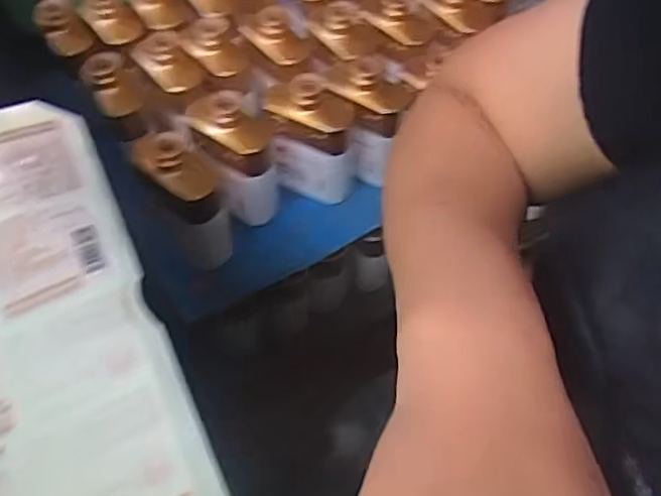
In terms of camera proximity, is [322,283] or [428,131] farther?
[322,283]

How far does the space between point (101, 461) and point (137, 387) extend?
0.042 meters

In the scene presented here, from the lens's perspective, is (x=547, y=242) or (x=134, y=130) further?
(x=134, y=130)

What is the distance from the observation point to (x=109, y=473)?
0.341 m

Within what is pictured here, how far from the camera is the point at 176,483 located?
33.4 centimetres

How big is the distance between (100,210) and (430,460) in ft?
1.066

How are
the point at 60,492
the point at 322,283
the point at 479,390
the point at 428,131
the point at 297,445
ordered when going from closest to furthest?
1. the point at 479,390
2. the point at 428,131
3. the point at 60,492
4. the point at 297,445
5. the point at 322,283

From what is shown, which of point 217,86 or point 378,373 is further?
point 378,373

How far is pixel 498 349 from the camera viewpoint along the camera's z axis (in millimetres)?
206

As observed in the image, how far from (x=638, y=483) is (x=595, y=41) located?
0.553 feet

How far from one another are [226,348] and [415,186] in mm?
623

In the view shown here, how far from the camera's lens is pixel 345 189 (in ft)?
2.767

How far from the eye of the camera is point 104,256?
0.414 m

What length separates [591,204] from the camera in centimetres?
23.5

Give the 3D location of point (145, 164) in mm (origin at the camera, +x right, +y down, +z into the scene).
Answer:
(-198, -89, 696)

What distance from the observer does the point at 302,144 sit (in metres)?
0.795

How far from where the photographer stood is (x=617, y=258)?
22.5cm

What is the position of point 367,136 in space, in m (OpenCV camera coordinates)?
(0.045, -0.136, 0.791)

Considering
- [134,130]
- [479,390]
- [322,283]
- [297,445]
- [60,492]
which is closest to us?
[479,390]

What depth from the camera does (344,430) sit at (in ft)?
1.512

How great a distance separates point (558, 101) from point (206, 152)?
1.803 ft

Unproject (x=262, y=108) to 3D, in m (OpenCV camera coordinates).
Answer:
(-0.082, -0.168, 0.783)

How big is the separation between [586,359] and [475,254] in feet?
0.174
